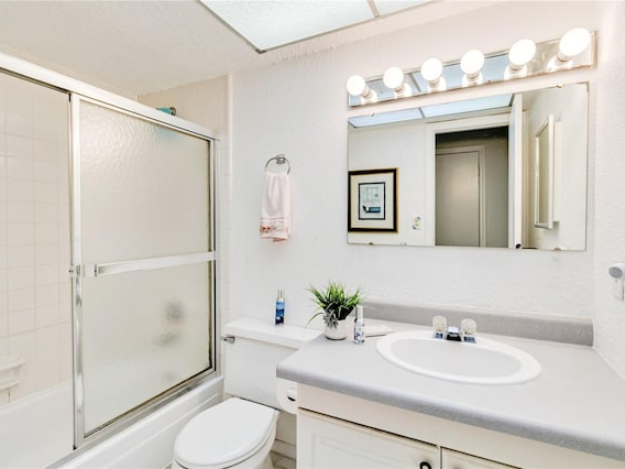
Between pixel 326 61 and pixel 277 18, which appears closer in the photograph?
pixel 277 18

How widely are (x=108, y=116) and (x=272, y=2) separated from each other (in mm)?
843

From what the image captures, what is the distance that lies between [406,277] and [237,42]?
1.38 meters

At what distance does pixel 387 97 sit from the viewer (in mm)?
1481

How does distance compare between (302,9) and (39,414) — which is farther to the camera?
(39,414)

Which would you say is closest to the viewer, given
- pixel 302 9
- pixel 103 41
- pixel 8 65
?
pixel 8 65

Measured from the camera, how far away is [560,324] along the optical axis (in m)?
1.16

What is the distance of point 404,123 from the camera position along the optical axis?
4.78ft

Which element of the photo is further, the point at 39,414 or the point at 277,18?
the point at 39,414

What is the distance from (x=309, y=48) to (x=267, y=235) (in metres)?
0.96

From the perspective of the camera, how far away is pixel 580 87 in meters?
1.17

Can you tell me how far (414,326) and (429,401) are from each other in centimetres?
61

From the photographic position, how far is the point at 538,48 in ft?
3.99

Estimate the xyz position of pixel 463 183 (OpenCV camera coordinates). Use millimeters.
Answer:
(635, -214, 1355)

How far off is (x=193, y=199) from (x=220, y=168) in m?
0.25

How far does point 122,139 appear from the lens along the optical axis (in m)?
1.48

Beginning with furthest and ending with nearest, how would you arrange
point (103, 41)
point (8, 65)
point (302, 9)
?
point (103, 41) → point (302, 9) → point (8, 65)

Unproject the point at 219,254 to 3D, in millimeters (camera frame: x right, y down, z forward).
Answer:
(-566, 124, 1962)

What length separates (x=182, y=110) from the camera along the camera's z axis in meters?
2.06

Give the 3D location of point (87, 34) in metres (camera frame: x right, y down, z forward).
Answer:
(-1.06, -0.94, 1.52)

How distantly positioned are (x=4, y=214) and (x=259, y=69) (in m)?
1.50

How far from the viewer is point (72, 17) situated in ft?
4.53

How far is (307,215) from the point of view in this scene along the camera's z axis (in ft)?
5.52
